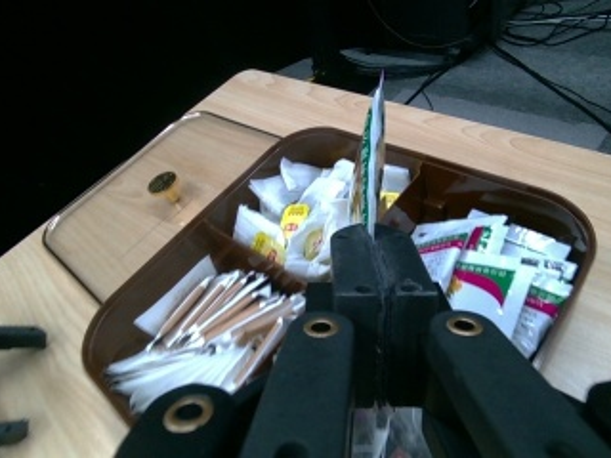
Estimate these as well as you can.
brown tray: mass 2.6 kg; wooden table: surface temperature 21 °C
Q: In terms of distance to the camera, which is greater: the spot at (587, 81) or the box located at (560, 216)?
A: The spot at (587, 81).
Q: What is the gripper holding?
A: It is holding a small, flat packet upright between its fingers.
Q: So how far is the spot at (587, 81) from the box located at (560, 216)? In cm, please.
A: Approximately 142.3 cm.
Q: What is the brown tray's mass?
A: 2.6 kg
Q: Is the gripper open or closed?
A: The gripper is closed, pinching something thin.
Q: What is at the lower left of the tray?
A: Thin paper-wrapped sticks
